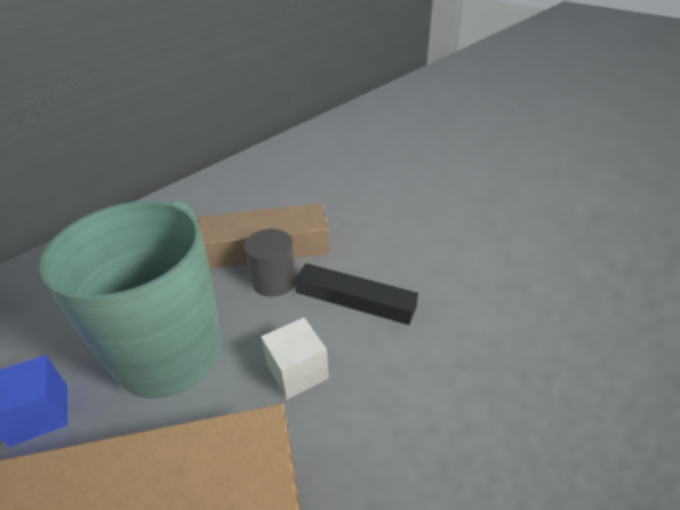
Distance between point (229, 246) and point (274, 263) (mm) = 55
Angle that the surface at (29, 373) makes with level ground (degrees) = 0
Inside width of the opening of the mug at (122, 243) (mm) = 78
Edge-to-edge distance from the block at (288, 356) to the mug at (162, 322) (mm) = 31
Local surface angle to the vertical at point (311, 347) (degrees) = 89
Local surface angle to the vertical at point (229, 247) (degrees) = 2
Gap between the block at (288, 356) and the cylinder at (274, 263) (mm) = 54
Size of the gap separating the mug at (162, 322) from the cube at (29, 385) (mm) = 25
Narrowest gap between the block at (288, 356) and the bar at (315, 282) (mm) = 43
